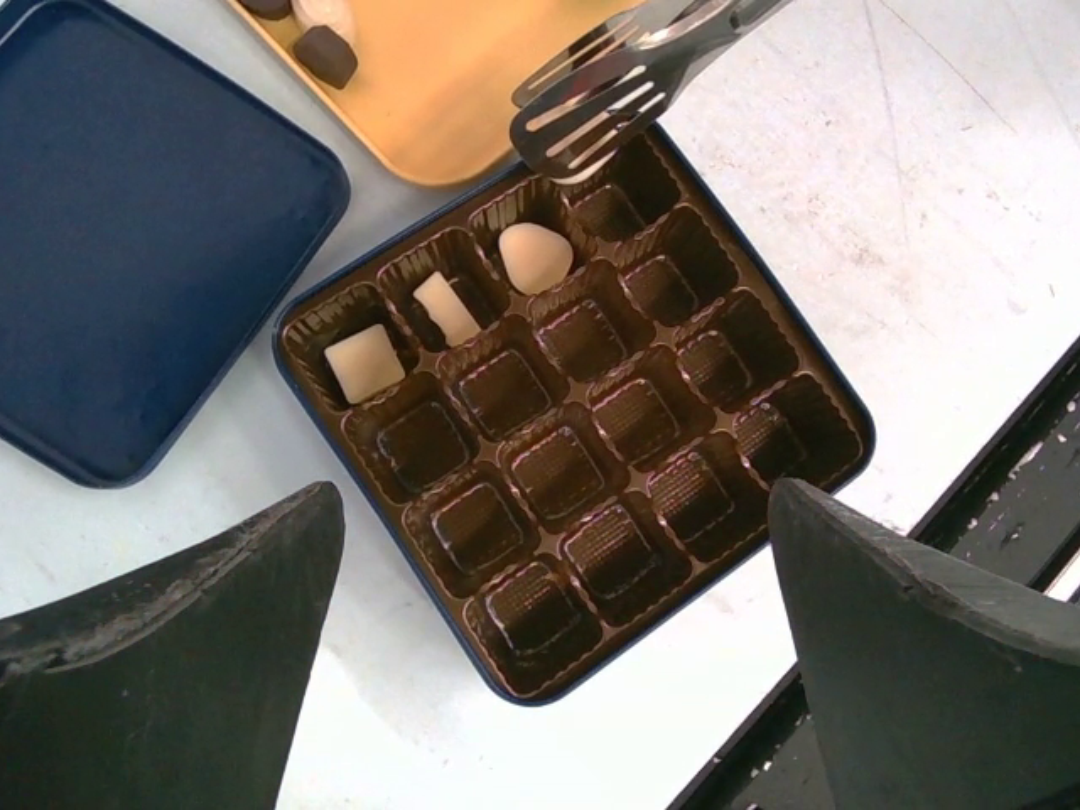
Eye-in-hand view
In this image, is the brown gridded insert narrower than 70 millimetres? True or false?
False.
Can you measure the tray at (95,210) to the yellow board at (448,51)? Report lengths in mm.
The Euclidean distance from the tray at (95,210) to the yellow board at (448,51) measures 183 millimetres.
